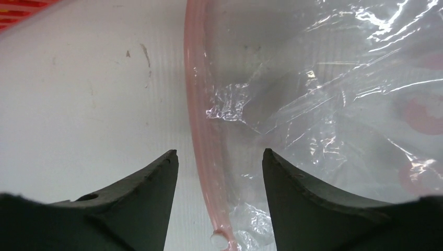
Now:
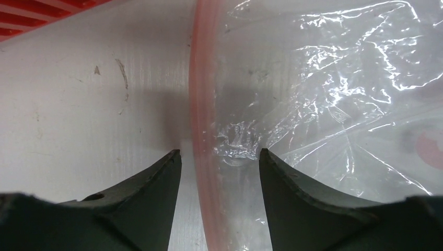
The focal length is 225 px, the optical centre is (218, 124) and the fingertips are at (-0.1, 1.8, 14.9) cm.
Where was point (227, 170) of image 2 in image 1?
[221, 130]
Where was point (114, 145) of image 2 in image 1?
[143, 112]
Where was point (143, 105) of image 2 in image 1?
[162, 79]
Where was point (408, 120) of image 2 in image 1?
[399, 85]
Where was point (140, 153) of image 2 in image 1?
[162, 119]
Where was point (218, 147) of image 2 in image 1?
[212, 110]
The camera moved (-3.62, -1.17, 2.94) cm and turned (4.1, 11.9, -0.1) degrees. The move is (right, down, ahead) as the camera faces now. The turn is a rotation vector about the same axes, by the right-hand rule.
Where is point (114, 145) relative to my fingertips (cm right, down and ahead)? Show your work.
Same point in image 1: (143, 112)
Lens distortion: small
With the camera's turn undone = (143, 112) rotated by (-4.1, -11.9, 0.1) degrees = (86, 128)
Disparity in x = 86 - 114 = -28 px
Pixels from centre = 86 - 218 = -132 px
Depth = (focal length * move right - pixels from centre * move ahead) / disparity = (225 * (-3.62) - (-132) * 2.94) / (-28) = (-814.5 - (-388.08)) / (-28) = -426.42 / (-28) = 15.2 cm
Right of the camera = (x - centre x) * depth / focal length = (114 - 218) * 15.2 / 225 = -7.0 cm
Down from the camera = (y - centre y) * depth / focal length = (145 - 124) * 15.2 / 225 = 1.4 cm
Offset = (right, down, depth) - fingertips = (-7.0, 1.4, 15.2) - (-0.1, 1.8, 14.9) = (-6.9, -0.4, 0.3) cm
Is that point where the fingertips would close? no
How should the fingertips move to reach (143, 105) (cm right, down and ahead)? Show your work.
Same point in image 1: (162, 79)
Lens distortion: small
With the camera's turn undone = (162, 79) rotated by (-4.1, -11.9, 0.1) degrees = (110, 93)
Disparity in x = 110 - 143 = -33 px
Pixels from centre = 110 - 218 = -108 px
Depth = (focal length * move right - pixels from centre * move ahead) / disparity = (225 * (-3.62) - (-108) * 2.94) / (-33) = (-814.5 - (-317.52)) / (-33) = -496.98 / (-33) = 15.1 cm
Right of the camera = (x - centre x) * depth / focal length = (143 - 218) * 15.1 / 225 = -5.0 cm
Down from the camera = (y - centre y) * depth / focal length = (105 - 124) * 15.1 / 225 = -1.3 cm
Offset = (right, down, depth) - fingertips = (-5.0, -1.3, 15.1) - (-0.1, 1.8, 14.9) = (-4.9, -3.1, 0.2) cm
Is that point where the fingertips would close? no
